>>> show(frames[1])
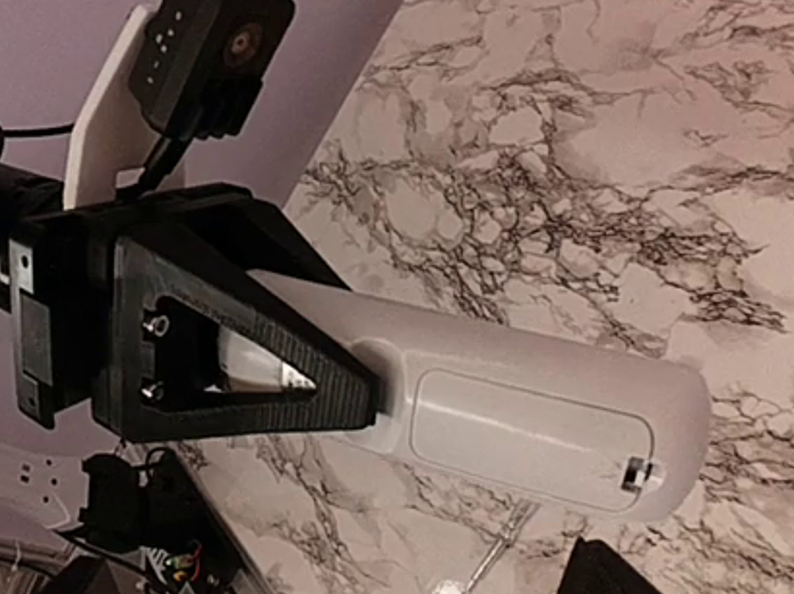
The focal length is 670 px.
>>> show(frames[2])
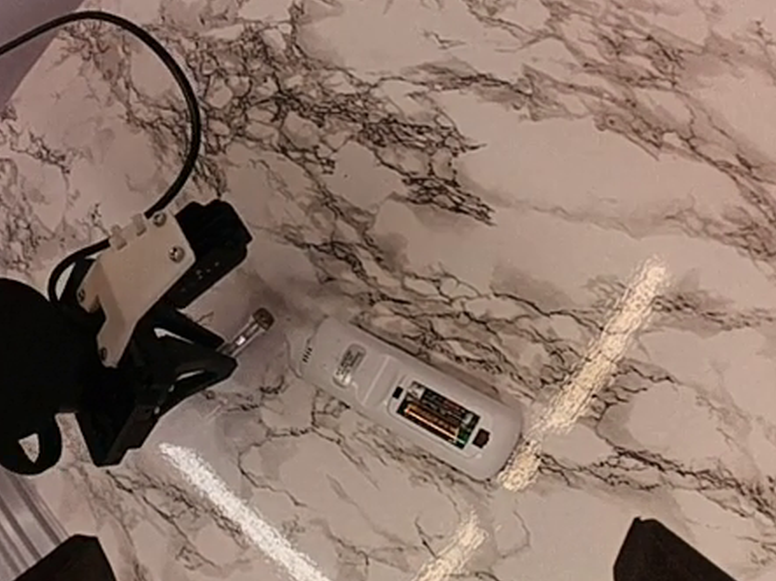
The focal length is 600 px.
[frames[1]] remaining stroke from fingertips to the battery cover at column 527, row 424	57 mm
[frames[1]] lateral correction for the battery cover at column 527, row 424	right
